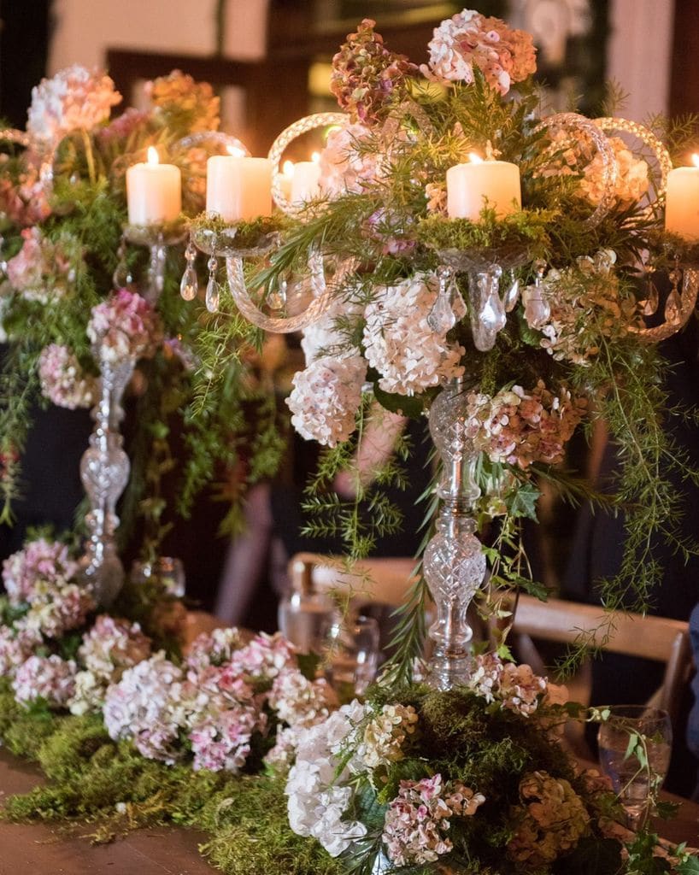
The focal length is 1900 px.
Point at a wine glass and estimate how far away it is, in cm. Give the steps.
Pixel: (635, 756)
Endpoints: (634, 705), (636, 830)
Span in pixels = sqrt((636 - 634)^2 + (830 - 705)^2) = 125 px
Actual span: about 13.1 cm
Depth = focal length * actual span / span in pixels = 1900 * 13.1 / 125 = 199.1 cm
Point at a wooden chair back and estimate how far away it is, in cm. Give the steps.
Pixel: (618, 643)
Endpoints: (514, 614), (691, 661)
Span in pixels = sqrt((691 - 514)^2 + (661 - 614)^2) = 183 px
Actual span: about 25.2 cm
Depth = focal length * actual span / span in pixels = 1900 * 25.2 / 183 = 261.6 cm
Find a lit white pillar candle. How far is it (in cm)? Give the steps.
Pixel: (153, 191)
Endpoints: (152, 224), (154, 148)
Span in pixels = sqrt((154 - 152)^2 + (224 - 148)^2) = 76 px
Actual span: about 9.3 cm
Depth = focal length * actual span / span in pixels = 1900 * 9.3 / 76 = 232.5 cm
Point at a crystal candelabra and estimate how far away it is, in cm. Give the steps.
Pixel: (454, 540)
Endpoints: (451, 687), (456, 379)
Span in pixels = sqrt((456 - 451)^2 + (687 - 379)^2) = 308 px
Actual span: about 32.3 cm
Depth = focal length * actual span / span in pixels = 1900 * 32.3 / 308 = 199.3 cm
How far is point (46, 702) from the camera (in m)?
2.370
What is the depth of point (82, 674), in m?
2.358
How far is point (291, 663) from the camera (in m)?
2.230
